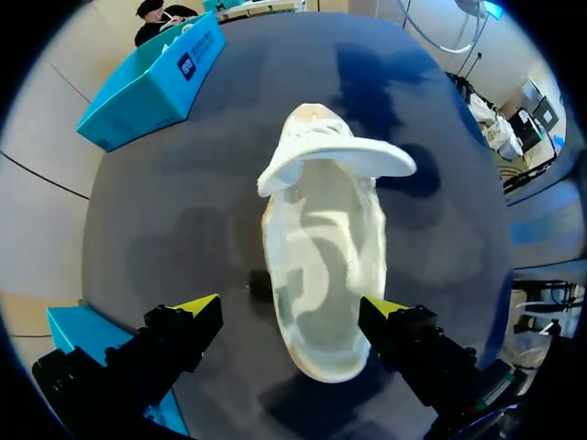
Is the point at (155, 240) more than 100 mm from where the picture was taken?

Yes

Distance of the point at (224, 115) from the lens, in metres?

0.284 m

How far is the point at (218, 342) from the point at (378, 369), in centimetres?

21.5 cm

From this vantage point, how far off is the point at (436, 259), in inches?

8.1 in

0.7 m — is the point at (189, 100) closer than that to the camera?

Yes

